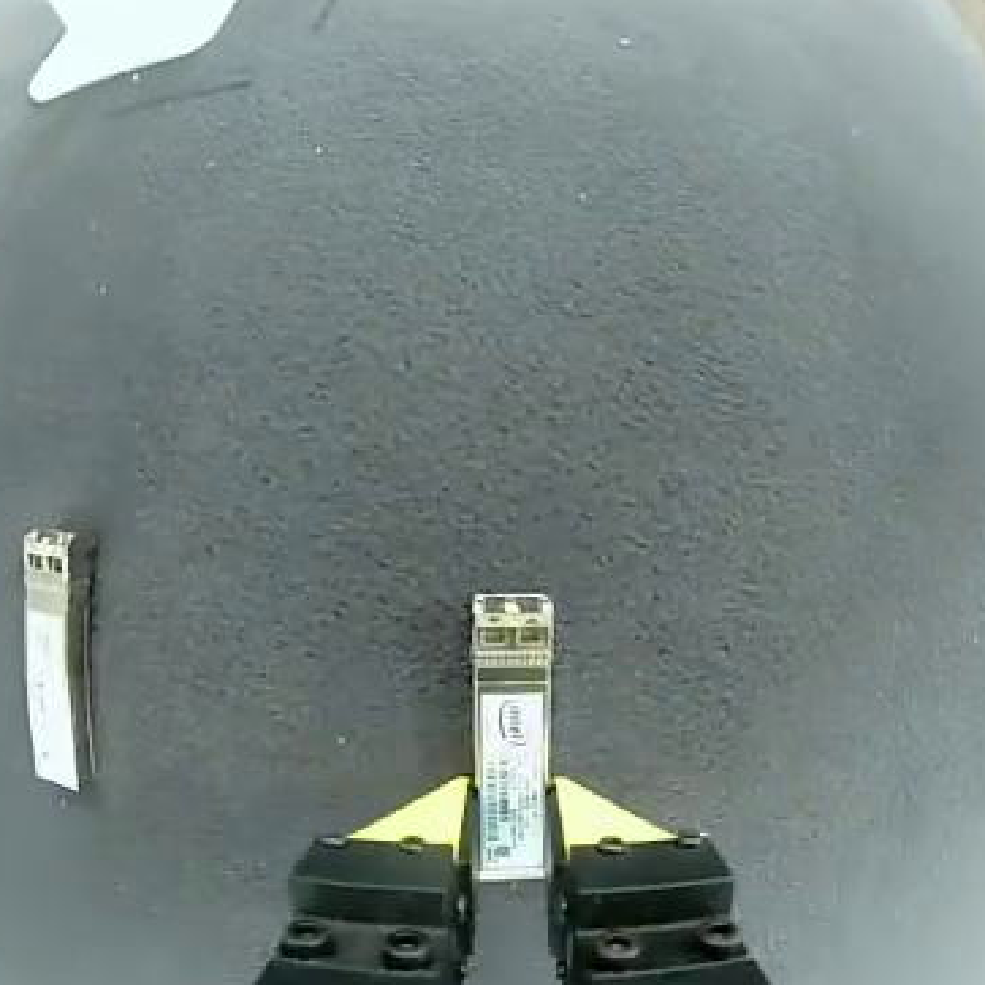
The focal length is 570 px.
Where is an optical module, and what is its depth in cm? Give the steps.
Location: (514, 687)
Edges: (473, 738), (549, 738)
Span in the image = 549 - 473 = 76 px
Real span ≈ 1.4 cm
Depth = focal length · real span / span in the image = 570 · 1.4 / 76 = 10.5 cm
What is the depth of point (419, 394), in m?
0.108
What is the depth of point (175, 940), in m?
0.100
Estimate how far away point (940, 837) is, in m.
0.120
